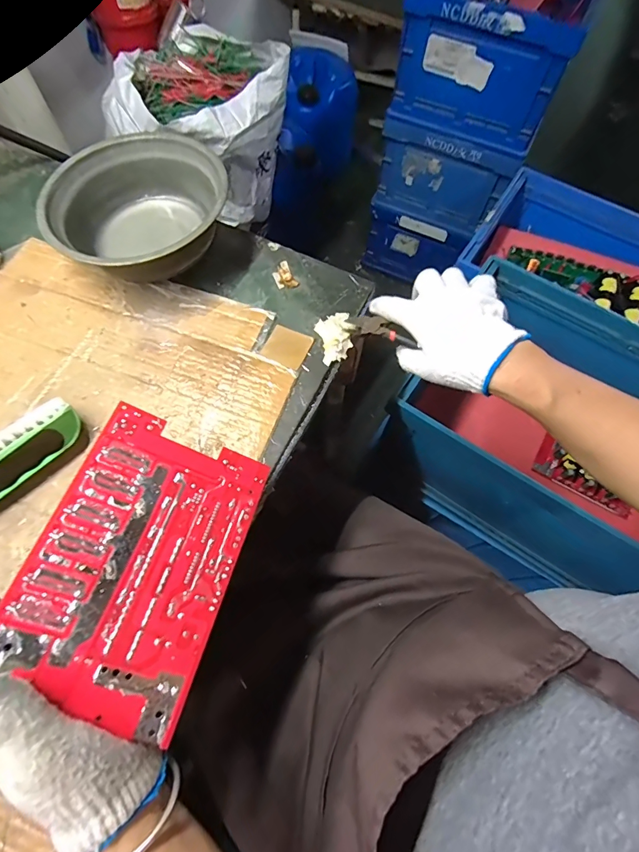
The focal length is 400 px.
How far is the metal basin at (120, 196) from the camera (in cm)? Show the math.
Edge pixels: (36, 202), (225, 202)
True span: about 21.0 cm
Apparent span = 225 - 36 = 189 px
Distance from the camera = focal length * true span / apparent span = 400 * 21.0 / 189 = 44.4 cm
